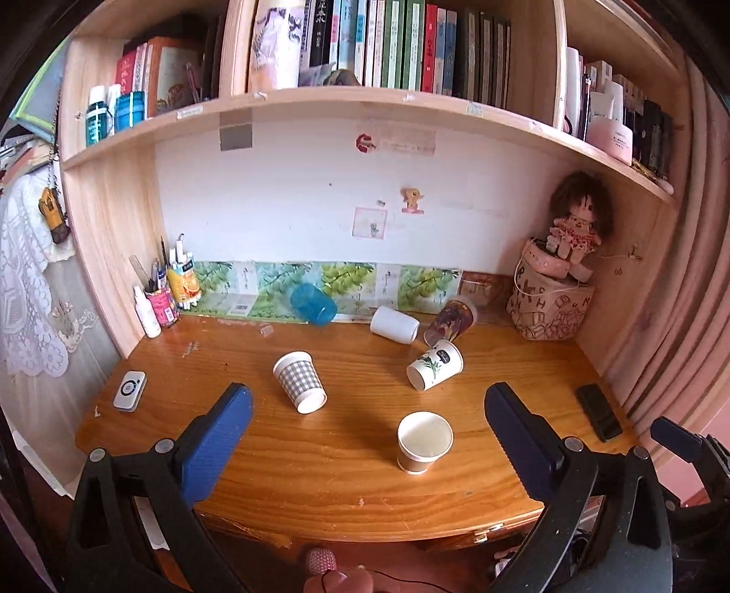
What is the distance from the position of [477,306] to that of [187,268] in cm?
75.9

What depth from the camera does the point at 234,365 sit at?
0.501 metres

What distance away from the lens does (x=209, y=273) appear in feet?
2.203

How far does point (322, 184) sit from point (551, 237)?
54.6 cm

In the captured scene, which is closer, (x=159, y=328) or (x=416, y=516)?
(x=416, y=516)

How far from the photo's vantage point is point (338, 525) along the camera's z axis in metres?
0.280

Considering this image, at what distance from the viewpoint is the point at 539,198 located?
1.818 ft

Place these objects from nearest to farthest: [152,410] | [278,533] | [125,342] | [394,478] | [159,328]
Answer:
[278,533] → [394,478] → [152,410] → [125,342] → [159,328]

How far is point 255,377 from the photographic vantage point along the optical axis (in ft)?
1.583

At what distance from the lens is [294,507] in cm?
29.4

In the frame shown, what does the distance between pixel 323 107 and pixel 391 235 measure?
324 mm

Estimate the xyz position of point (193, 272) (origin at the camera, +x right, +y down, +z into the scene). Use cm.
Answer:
(-43.4, -8.3, 60.9)

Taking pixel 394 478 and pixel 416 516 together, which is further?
pixel 394 478

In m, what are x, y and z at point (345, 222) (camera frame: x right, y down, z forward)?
(-0.046, -0.185, 0.608)

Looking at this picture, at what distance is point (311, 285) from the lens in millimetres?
645

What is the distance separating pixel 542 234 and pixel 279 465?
29.94 inches

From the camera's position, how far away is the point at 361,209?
0.591 m

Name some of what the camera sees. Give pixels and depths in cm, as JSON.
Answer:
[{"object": "dark patterned cup", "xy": [450, 318], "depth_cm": 56.2}, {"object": "checked cup", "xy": [300, 382], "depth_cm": 41.4}, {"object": "plain white cup", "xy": [393, 324], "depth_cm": 56.7}, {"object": "brown cup", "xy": [423, 443], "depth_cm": 32.8}, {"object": "blue cup", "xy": [313, 304], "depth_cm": 60.3}, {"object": "desk", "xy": [320, 475], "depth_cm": 34.1}]
